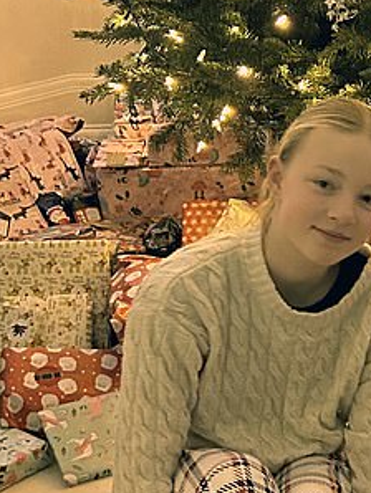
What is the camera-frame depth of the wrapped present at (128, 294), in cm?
261.7
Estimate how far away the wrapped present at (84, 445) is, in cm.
230.1
